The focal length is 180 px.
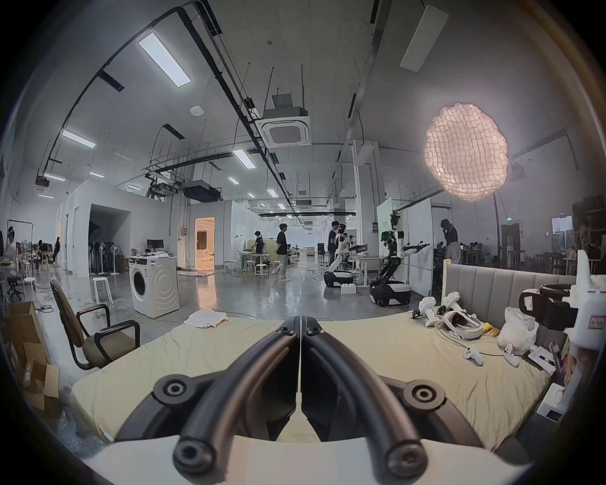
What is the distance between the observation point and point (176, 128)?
14.067 ft

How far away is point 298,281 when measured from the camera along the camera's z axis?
17.048ft

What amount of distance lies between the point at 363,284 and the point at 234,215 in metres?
5.56

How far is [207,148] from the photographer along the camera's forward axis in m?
5.65

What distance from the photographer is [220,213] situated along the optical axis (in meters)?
6.88

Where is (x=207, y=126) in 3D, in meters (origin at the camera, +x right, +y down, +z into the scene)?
(-3.219, -3.919, 4.592)

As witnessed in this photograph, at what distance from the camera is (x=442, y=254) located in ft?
10.02

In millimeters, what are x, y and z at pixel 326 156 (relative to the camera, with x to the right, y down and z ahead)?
(990, -3740, 7141)

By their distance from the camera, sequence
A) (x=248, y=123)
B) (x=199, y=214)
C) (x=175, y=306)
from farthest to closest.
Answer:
(x=199, y=214), (x=248, y=123), (x=175, y=306)

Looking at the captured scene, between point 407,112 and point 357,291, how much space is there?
5.45 metres

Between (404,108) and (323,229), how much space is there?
5498mm

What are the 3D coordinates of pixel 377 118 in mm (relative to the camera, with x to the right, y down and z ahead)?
(2378, -4021, 4549)

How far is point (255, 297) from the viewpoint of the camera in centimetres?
345.4

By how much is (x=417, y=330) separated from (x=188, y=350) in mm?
1274

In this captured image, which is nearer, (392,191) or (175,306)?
(175,306)

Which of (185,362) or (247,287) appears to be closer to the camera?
(185,362)

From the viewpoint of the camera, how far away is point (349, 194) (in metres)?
7.33

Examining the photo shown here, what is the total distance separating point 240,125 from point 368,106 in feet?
13.39

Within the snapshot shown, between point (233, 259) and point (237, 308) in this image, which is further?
point (233, 259)

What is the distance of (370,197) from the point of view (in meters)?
6.08

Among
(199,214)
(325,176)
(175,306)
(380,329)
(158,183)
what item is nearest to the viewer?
(380,329)

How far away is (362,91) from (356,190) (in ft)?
12.60

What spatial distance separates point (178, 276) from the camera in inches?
200.38
